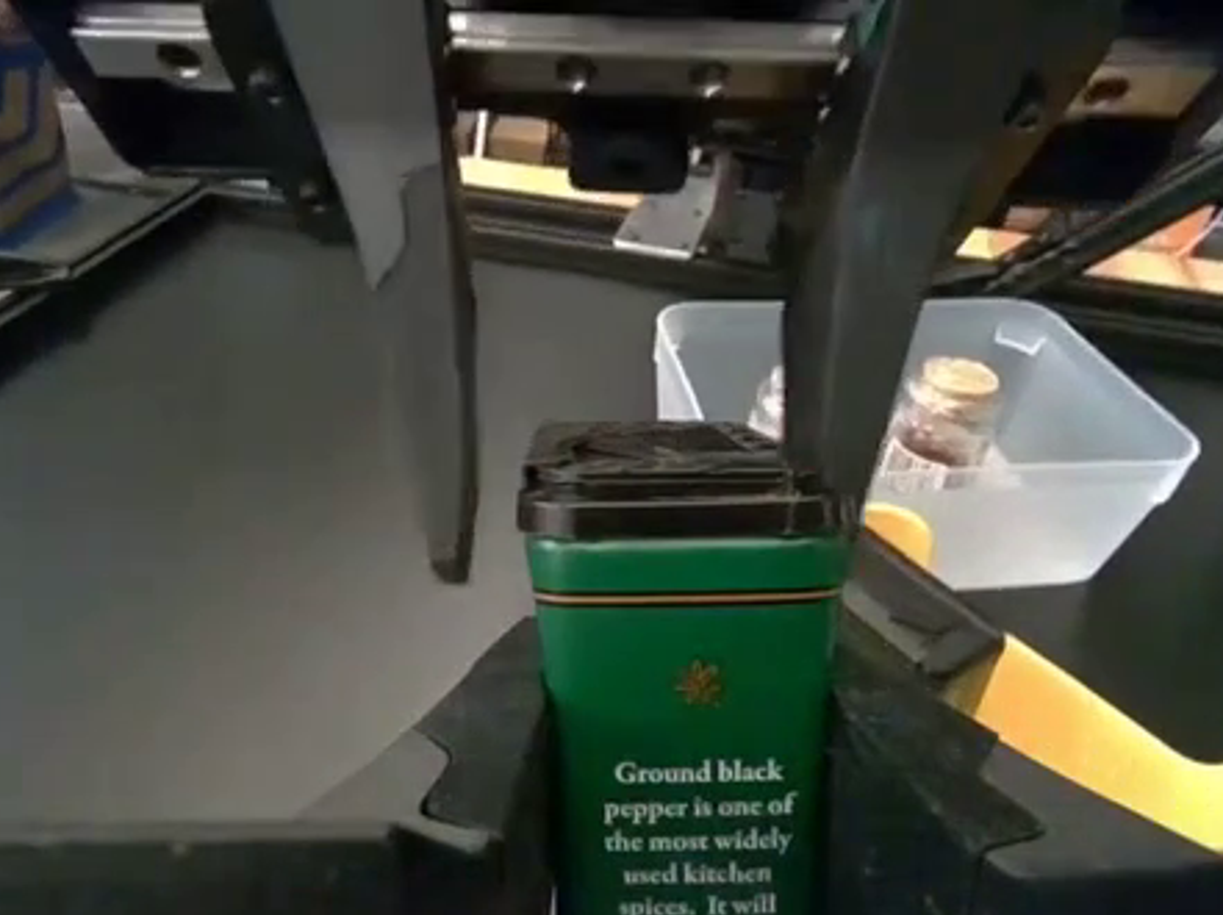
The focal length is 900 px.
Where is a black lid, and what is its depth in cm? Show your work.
Position in the image: (625, 481)
Endpoints: (525, 479), (816, 479)
Apparent size = 816 - 525 = 291 px
Actual size ~ 2.6 cm
Distance = focal length * actual size / apparent size = 900 * 2.6 / 291 = 8.0 cm
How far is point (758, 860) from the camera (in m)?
0.082
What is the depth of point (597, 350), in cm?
49.5
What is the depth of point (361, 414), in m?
0.436
